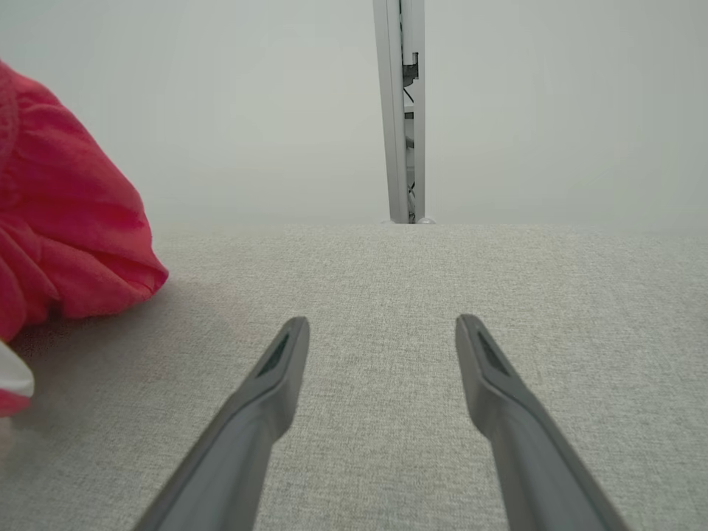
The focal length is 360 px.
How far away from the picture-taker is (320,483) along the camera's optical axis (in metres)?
0.150

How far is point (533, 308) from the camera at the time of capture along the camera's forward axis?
232 mm

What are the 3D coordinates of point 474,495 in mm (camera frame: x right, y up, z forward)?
(49, -93, 138)

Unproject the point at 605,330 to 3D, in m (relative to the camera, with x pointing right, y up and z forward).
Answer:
(0.153, -0.039, 0.208)

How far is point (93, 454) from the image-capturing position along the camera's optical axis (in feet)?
0.573

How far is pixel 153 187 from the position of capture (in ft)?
2.442

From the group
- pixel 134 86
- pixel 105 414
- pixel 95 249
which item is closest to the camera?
pixel 105 414

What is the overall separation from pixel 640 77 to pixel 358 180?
0.445 metres

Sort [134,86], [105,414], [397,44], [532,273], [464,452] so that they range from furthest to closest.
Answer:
1. [134,86]
2. [397,44]
3. [532,273]
4. [105,414]
5. [464,452]

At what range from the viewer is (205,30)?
587 millimetres

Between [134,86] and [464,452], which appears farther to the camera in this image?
[134,86]

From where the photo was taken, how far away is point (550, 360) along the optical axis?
193 mm

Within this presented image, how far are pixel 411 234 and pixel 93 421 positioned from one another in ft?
0.925

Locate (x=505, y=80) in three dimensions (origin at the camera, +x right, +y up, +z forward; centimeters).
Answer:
(22.4, 27.3, 54.3)

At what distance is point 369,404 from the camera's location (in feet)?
0.591

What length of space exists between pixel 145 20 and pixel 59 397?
61.2 centimetres

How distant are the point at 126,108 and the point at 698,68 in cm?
89.2

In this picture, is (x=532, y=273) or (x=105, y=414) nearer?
(x=105, y=414)

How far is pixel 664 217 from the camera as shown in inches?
22.67

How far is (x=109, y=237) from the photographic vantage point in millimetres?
234

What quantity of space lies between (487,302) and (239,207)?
1.958ft

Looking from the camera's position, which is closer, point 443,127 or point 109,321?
point 109,321

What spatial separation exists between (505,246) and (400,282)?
11.4 cm
